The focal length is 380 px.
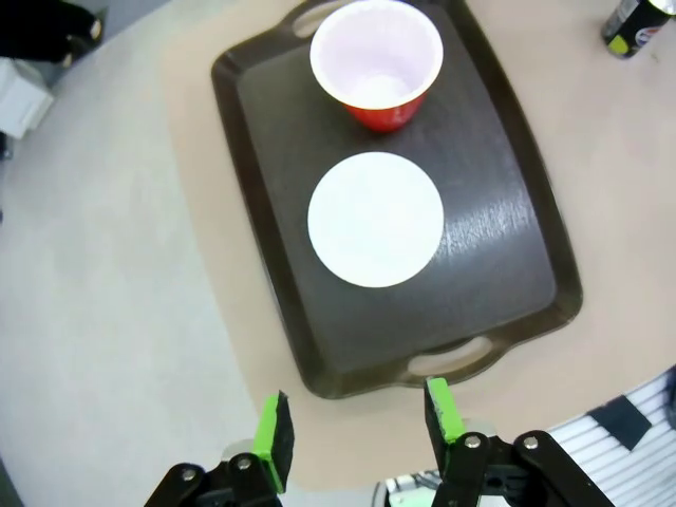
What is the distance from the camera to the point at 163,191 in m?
1.10

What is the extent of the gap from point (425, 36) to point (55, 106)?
1.50 meters

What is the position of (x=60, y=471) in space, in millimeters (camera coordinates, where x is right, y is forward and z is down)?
(-1157, 1176, 903)

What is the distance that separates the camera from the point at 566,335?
368mm

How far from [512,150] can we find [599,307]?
0.21m

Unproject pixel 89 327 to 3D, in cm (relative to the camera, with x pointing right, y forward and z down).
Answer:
(-82.9, 113.0, 22.8)

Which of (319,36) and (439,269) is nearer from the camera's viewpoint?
(319,36)

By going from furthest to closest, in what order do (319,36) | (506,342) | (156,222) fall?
(156,222) > (506,342) > (319,36)

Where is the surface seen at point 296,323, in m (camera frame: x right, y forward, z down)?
(-0.033, 0.378, 0.062)

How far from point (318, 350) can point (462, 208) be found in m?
0.20

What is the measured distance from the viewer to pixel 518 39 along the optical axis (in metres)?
0.37

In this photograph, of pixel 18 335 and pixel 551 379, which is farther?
pixel 18 335

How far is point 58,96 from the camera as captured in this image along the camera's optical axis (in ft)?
3.73

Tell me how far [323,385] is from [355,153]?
0.24 meters

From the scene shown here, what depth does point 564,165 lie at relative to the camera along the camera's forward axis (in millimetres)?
369

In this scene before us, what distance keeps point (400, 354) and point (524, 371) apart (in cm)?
14.4

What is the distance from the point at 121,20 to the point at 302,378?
1.50m

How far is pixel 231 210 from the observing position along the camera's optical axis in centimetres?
39.4

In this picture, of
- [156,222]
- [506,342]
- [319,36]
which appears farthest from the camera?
[156,222]

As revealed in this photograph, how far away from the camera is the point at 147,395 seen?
3.651ft

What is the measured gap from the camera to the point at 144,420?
1.12m

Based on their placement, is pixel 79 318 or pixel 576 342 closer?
pixel 576 342

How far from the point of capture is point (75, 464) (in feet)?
3.81
